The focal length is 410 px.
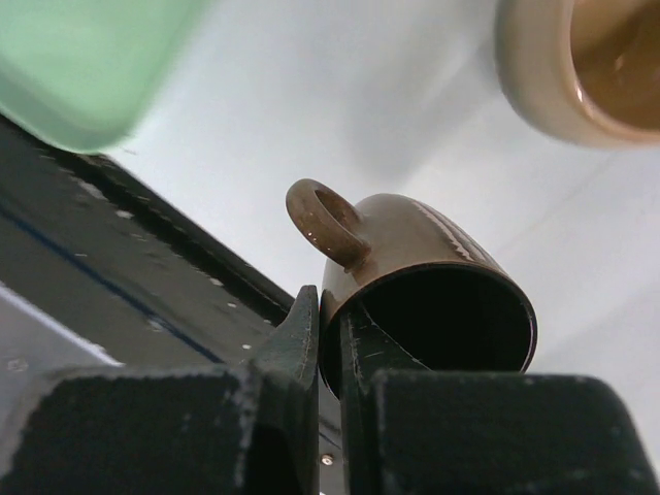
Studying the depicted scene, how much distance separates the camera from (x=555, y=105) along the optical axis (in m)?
0.152

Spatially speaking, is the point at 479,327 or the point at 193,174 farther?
the point at 193,174

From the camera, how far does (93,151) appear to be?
0.780ft

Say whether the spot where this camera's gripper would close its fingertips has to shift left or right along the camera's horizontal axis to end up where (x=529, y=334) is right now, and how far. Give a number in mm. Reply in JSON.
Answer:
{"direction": "right", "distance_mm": 61}

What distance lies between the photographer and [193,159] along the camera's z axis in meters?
0.253

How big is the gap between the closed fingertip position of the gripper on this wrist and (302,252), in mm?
127

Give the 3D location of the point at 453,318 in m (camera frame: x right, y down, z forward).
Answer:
(0.046, 0.026, 0.156)

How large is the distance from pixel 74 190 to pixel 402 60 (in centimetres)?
22.6

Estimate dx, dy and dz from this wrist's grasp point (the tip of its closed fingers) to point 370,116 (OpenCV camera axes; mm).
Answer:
(22, -94, 84)

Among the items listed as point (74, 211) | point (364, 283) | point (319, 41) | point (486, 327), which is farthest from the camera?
point (74, 211)

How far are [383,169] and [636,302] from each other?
0.636 feet

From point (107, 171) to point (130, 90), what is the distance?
0.057 meters

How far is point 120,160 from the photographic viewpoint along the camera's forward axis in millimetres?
258

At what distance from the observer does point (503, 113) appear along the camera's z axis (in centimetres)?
22.6

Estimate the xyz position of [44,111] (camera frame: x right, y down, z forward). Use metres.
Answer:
(-0.176, -0.084, 0.242)

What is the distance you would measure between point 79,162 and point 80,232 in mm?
50

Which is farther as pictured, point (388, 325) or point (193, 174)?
point (193, 174)

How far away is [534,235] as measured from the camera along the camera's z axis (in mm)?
254

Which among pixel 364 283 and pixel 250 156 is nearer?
pixel 364 283

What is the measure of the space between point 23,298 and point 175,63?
0.731 ft

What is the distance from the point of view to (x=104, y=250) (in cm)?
28.4

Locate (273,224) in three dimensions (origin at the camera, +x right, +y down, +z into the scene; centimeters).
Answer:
(-4.0, -1.7, 26.7)

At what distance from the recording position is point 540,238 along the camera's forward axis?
0.255 meters

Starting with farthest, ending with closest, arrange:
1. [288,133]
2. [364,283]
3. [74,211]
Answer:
[74,211] → [288,133] → [364,283]

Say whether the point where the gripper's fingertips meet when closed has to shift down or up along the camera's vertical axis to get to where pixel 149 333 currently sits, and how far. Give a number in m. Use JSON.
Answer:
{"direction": "down", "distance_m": 0.048}

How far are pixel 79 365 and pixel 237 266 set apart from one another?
6.85 inches

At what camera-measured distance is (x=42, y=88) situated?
0.240m
